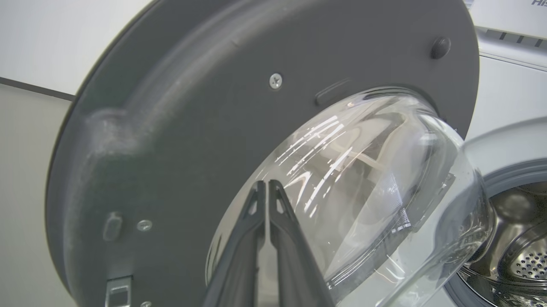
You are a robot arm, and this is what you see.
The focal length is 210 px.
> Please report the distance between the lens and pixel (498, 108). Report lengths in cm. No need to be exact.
28 cm.
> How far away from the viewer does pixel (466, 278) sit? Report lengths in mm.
346 mm.
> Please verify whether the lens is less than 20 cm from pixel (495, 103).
No.
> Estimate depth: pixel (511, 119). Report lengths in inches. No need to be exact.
11 in.
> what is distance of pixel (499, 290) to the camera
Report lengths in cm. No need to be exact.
33 cm.
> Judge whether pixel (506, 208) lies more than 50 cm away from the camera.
No.
